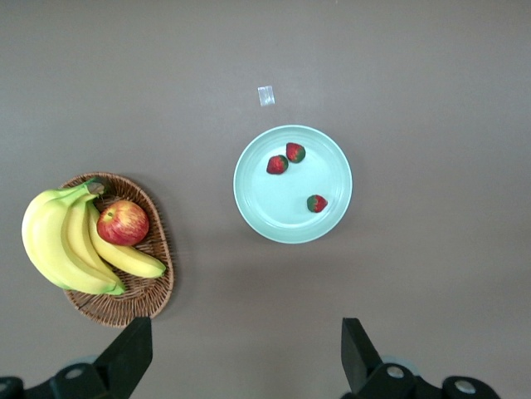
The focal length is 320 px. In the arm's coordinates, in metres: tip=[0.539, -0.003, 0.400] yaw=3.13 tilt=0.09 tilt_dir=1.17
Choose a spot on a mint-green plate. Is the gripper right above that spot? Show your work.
Mint-green plate: at (270, 199)
Where the gripper would land: (270, 199)
Offset right in the picture ≈ -0.001 m
Offset up in the picture ≈ -0.001 m
Picture right, in the arm's axes = (cos(yaw), sin(yaw)) = (cos(3.13), sin(3.13)) = (-1.000, 0.012)
Picture up, in the arm's axes = (-sin(yaw), cos(yaw)) = (-0.012, -1.000)
Move = offset right · picture right + offset up · picture up = -0.001 · (-1.000, 0.012) + (-0.001) · (-0.012, -1.000) = (0.001, 0.001) m
Target = tip + move = (0.539, -0.003) + (0.001, 0.001) = (0.540, -0.002) m
Length of the move = √(0.001² + 0.001²) = 0.001 m
Lined up (within 0.02 m)? 0.001 < 0.02, so yes
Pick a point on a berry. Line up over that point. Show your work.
Berry: at (316, 203)
Where the gripper would land: (270, 199)
Offset right in the picture ≈ 0.076 m
Offset up in the picture ≈ -0.003 m
Picture right, in the arm's axes = (cos(yaw), sin(yaw)) = (cos(3.13), sin(3.13)) = (-1.000, 0.012)
Picture up, in the arm's axes = (-sin(yaw), cos(yaw)) = (-0.012, -1.000)
Move = offset right · picture right + offset up · picture up = 0.076 · (-1.000, 0.012) + (-0.003) · (-0.012, -1.000) = (-0.076, 0.004) m
Target = tip + move = (0.539, -0.003) + (-0.076, 0.004) = (0.463, 0.001) m
Length of the move = √((-0.076)² + 0.004²) = 0.076 m
Already lined up (within 0.02 m)? 0.076 ≥ 0.02, so no
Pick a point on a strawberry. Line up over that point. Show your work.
Strawberry: at (277, 165)
Where the gripper would land: (270, 199)
Offset right in the picture ≈ 0.013 m
Offset up in the picture ≈ 0.058 m
Picture right, in the arm's axes = (cos(yaw), sin(yaw)) = (cos(3.13), sin(3.13)) = (-1.000, 0.012)
Picture up, in the arm's axes = (-sin(yaw), cos(yaw)) = (-0.012, -1.000)
Move = offset right · picture right + offset up · picture up = 0.013 · (-1.000, 0.012) + 0.058 · (-0.012, -1.000) = (-0.014, -0.058) m
Target = tip + move = (0.539, -0.003) + (-0.014, -0.058) = (0.525, -0.061) m
Length of the move = √((-0.014)² + (-0.058)²) = 0.060 m
Already lined up (within 0.02 m)? 0.060 ≥ 0.02, so no
